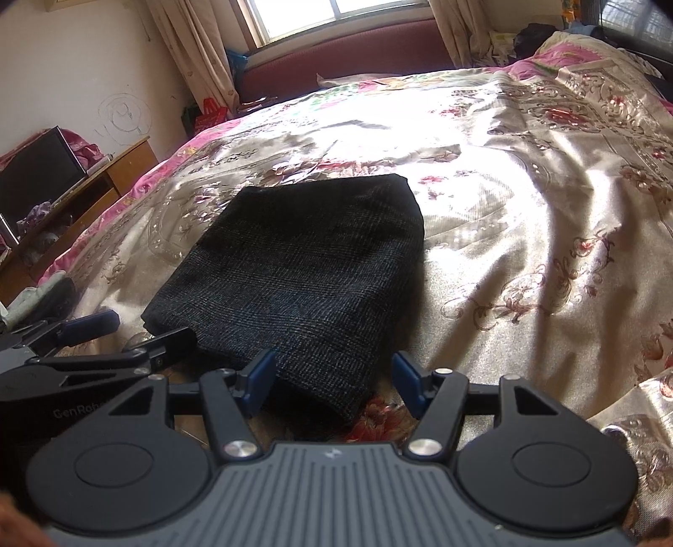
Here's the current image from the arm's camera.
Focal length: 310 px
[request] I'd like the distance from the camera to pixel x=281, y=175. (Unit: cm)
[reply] I'd estimate 53.6 cm.
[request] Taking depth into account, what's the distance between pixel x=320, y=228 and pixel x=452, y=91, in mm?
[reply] approx 708 mm
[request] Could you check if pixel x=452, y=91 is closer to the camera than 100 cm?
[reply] yes
